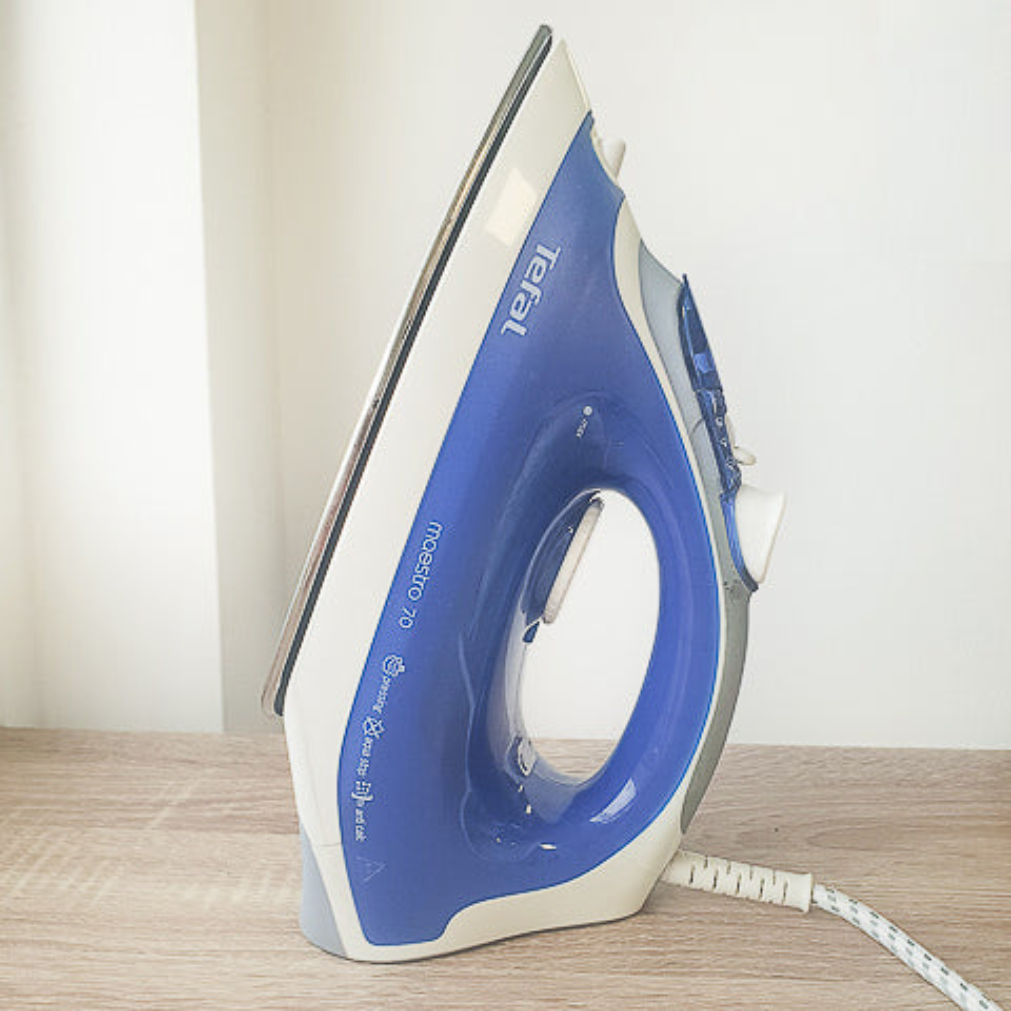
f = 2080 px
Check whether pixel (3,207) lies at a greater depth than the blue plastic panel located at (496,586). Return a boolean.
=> true
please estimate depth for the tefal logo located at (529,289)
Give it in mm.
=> roughly 630 mm
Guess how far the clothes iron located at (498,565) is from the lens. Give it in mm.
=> roughly 653 mm
